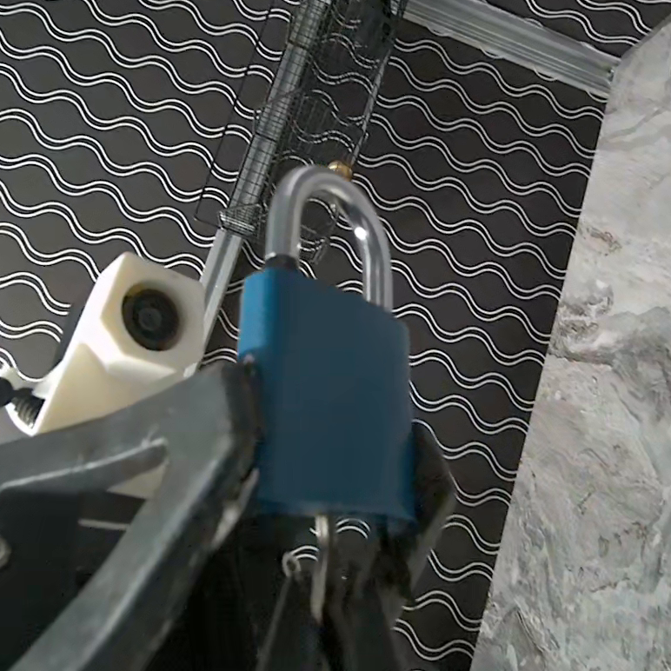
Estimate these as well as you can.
[request] Tell me the distance from the camera to the blue padlock near (323, 338). Round it.
[reply] 10cm.
[request] What's the biggest dimension of the blue padlock near (323, 338)? Round it.
[reply] 6cm.
